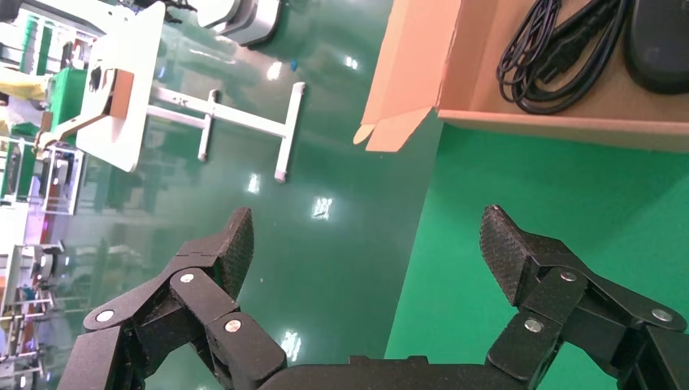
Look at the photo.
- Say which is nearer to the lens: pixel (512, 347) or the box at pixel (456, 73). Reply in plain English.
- When pixel (512, 347) and the box at pixel (456, 73) are compared by distance to the camera, the closer is pixel (512, 347).
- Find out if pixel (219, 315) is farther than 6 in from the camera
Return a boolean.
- False
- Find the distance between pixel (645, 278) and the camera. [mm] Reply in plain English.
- The distance from the camera to pixel (645, 278) is 244 mm.
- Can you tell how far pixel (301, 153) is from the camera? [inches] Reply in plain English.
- From where the picture was taken, pixel (301, 153) is about 50.3 in away.
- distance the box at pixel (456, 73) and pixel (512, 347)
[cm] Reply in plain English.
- The box at pixel (456, 73) and pixel (512, 347) sit about 29.4 cm from each other.
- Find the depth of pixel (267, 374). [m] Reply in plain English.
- The depth of pixel (267, 374) is 0.076 m.
